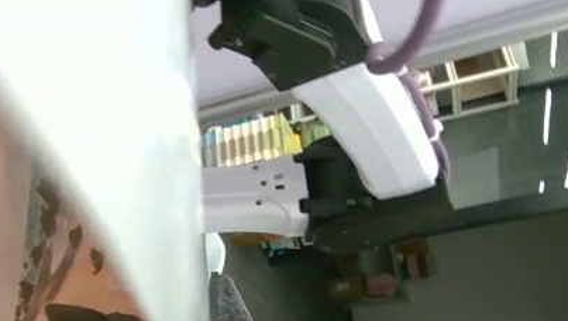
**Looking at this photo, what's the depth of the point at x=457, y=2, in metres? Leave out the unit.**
0.84

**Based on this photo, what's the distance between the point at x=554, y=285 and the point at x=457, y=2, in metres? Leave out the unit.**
3.65

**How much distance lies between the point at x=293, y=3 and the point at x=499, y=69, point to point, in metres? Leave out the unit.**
4.55

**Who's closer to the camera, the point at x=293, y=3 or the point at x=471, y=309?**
point at x=293, y=3

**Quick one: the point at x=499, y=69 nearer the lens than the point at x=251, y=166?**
nope

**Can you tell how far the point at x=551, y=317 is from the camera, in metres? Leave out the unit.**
3.95

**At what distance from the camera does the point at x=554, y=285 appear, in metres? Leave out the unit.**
4.03

